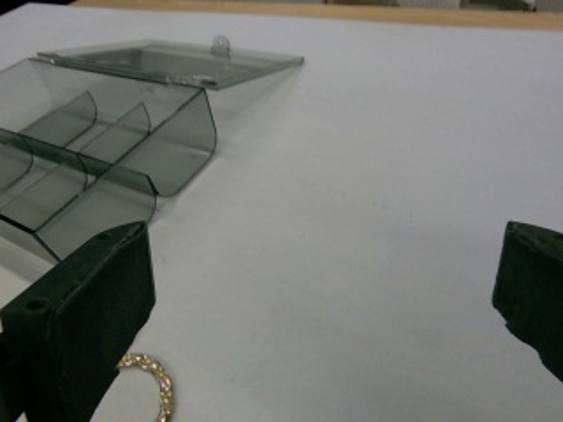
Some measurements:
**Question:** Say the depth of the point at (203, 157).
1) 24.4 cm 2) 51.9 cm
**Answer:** 1

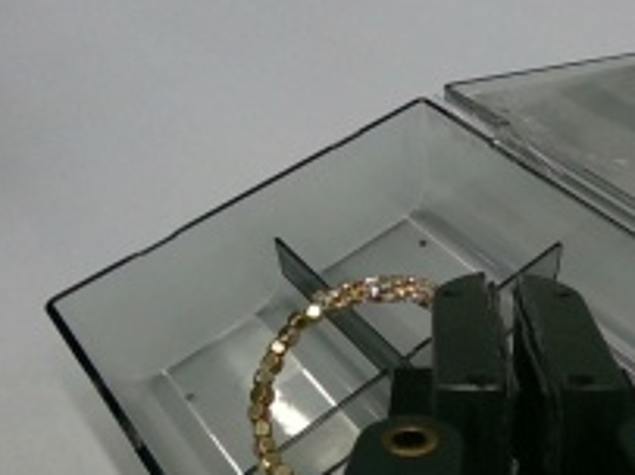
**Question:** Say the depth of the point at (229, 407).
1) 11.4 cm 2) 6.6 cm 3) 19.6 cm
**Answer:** 3

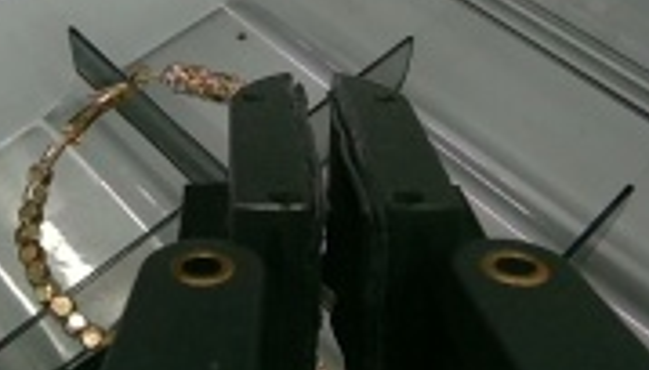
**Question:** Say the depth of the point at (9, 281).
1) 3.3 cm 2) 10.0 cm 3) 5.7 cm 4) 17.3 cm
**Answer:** 4

